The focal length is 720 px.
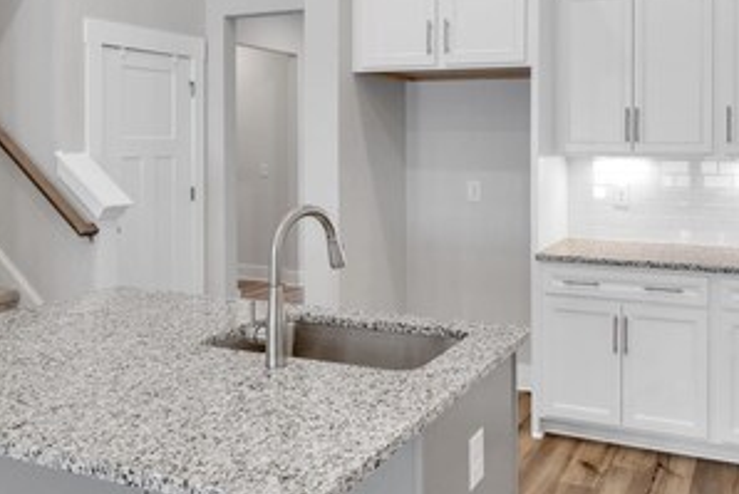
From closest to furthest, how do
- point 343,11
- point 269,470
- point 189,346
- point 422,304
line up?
point 269,470 < point 189,346 < point 343,11 < point 422,304

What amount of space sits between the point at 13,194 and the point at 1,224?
20cm

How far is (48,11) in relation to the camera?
14.4ft

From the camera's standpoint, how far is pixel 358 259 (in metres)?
3.96

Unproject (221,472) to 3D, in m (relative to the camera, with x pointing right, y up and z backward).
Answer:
(-0.22, -0.35, -1.26)

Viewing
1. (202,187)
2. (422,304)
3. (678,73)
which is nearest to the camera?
(678,73)

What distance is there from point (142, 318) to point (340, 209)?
1.64 m

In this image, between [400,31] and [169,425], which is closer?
[169,425]

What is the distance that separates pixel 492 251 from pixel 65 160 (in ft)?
7.91

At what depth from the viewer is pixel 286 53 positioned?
24.0ft

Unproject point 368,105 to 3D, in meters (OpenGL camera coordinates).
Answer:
(0.01, 0.77, -3.93)

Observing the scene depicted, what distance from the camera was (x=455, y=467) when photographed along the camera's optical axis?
171 centimetres

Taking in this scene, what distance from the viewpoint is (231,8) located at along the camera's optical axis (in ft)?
16.7

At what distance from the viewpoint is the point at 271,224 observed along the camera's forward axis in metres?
7.89

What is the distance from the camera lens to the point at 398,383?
160 centimetres

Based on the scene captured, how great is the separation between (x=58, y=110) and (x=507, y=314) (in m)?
2.79

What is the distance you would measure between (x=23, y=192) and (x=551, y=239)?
309cm

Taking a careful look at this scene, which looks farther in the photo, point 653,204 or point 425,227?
point 425,227

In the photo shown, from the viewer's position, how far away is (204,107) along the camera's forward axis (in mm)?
5222

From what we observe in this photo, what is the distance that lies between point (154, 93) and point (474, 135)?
214 cm

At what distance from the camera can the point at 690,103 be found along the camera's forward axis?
312 cm

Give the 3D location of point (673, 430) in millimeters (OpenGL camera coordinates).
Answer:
(1362, -817, -3159)

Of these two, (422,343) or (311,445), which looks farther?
(422,343)
